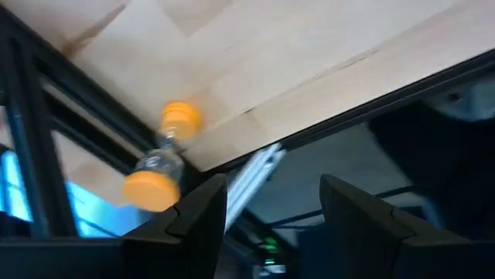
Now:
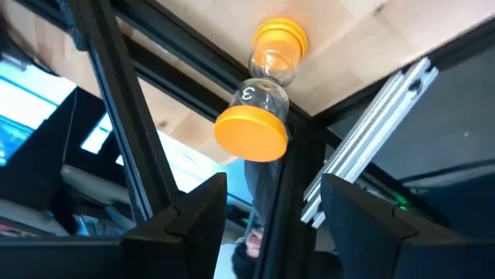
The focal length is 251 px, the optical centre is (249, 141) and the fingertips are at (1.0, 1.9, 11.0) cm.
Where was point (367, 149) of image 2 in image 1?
[240, 200]
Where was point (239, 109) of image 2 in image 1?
[144, 174]
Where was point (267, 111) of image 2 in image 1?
[166, 175]
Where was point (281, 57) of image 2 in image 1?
[180, 132]
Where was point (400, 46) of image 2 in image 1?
[261, 134]
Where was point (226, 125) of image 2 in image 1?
[133, 186]
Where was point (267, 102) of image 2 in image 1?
[167, 169]
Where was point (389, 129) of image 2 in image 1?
[253, 187]
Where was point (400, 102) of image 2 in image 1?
[260, 170]
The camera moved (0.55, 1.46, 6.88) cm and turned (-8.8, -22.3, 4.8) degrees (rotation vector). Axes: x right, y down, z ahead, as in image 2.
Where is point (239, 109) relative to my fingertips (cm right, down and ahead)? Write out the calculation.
Same point in image 1: (144, 174)
Lens distortion: small
With the camera's turn undone = (144, 174) rotated by (8.8, 22.3, -4.8) degrees = (249, 138)
Shift in y = 138 - 109 = 29 px
Pixels from centre = 138 - 141 = -3 px
Depth = (focal length * move down - pixels from centre * move ahead) / shift = (251 * 1.46 - (-3) * 6.88) / 29 = (366.46 - (-20.64)) / 29 = 387.1 / 29 = 13.3 cm
Right of the camera = (x - centre x) * depth / focal length = (239 - 249) * 13.3 / 251 = -0.5 cm
Down from the camera = (y - centre y) * depth / focal length = (109 - 141) * 13.3 / 251 = -1.7 cm
From the fingertips = (right, down, depth) - fingertips = (-0.5, -1.7, 13.3) - (1.0, 1.9, 11.0) = (-1.5, -3.6, 2.3) cm
Between the fingers? no
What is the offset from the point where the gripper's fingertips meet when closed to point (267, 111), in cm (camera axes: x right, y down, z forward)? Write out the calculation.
Same point in image 1: (166, 175)
Lens distortion: small
With the camera's turn undone = (166, 175) rotated by (8.8, 22.3, -4.8) degrees = (268, 138)
Shift in y = 138 - 111 = 27 px
Pixels from centre = 138 - 141 = -3 px
Depth = (focal length * move down - pixels from centre * move ahead) / shift = (251 * 1.46 - (-3) * 6.88) / 27 = (366.46 - (-20.64)) / 27 = 387.1 / 27 = 14.3 cm
Right of the camera = (x - centre x) * depth / focal length = (267 - 249) * 14.3 / 251 = 1.0 cm
Down from the camera = (y - centre y) * depth / focal length = (111 - 141) * 14.3 / 251 = -1.7 cm
From the fingertips = (right, down, depth) - fingertips = (1.0, -1.7, 14.3) - (1.0, 1.9, 11.0) = (0.0, -3.6, 3.3) cm
Between the fingers? no
